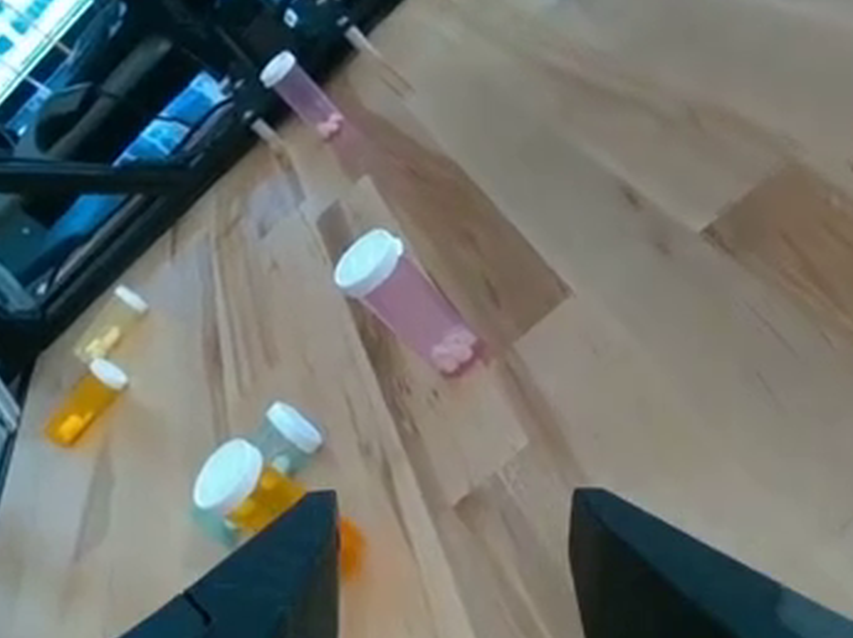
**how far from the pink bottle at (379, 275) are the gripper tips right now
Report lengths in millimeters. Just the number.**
185

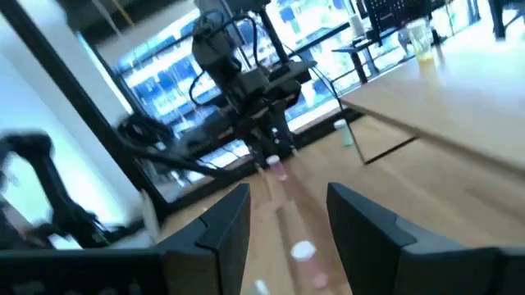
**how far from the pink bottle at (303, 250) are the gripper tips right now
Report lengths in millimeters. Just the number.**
237

